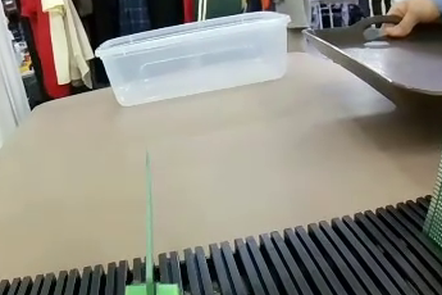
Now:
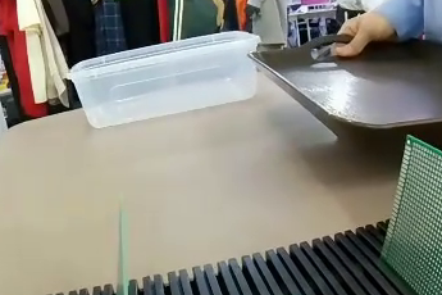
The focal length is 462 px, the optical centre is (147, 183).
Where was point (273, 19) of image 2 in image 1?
[296, 4]
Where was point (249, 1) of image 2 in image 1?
out of view
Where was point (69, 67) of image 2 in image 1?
[94, 47]
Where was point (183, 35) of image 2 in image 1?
[209, 16]
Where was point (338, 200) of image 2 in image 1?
[375, 177]
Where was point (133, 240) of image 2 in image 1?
[170, 214]
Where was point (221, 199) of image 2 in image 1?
[256, 175]
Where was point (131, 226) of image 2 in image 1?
[166, 200]
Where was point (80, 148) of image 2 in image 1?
[109, 125]
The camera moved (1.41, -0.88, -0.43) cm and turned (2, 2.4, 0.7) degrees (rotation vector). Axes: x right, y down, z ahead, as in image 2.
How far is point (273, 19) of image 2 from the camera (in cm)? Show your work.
Same point in image 1: (296, 4)
Lens distortion: too large to triangulate
Depth ~ 310.7 cm
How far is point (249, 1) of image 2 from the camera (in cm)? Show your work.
Same point in image 1: out of view, so can't triangulate
Depth ~ 305.3 cm
